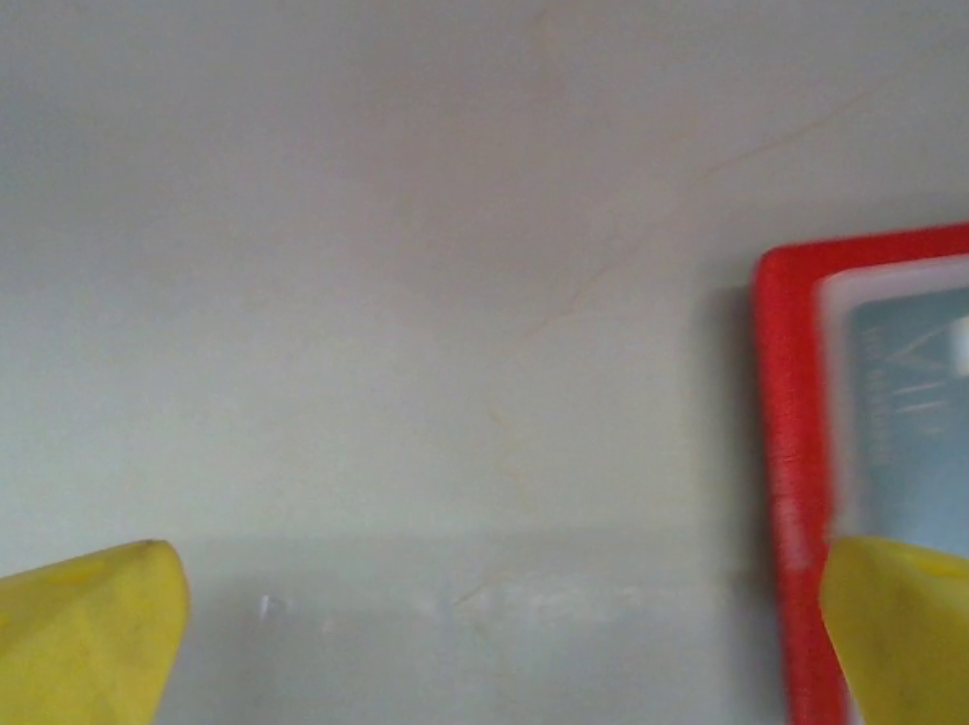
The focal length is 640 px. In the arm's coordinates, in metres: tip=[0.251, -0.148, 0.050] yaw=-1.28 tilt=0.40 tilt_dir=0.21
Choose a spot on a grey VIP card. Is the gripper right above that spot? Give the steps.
Grey VIP card: pixel (929, 352)
Going straight down, the gripper lands at: (495, 496)
Gap right in the picture ~ 0.080 m
Gap up in the picture ~ 0.029 m
Picture right, in the arm's axes = (cos(yaw), sin(yaw)) = (cos(-1.28), sin(-1.28)) = (0.287, -0.958)
Picture up, in the arm's axes = (-sin(yaw), cos(yaw)) = (0.958, 0.287)
Move = gap right * picture right + gap up * picture up = 0.080 * (0.287, -0.958) + 0.029 * (0.958, 0.287) = (0.051, -0.068) m
Goal = tip + move = (0.251, -0.148) + (0.051, -0.068) = (0.302, -0.216) m
Distance to move = sqrt(0.051**2 + (-0.068)**2) = 0.085 m
Lined up (within 0.02 m)? 0.085 >= 0.02, so no
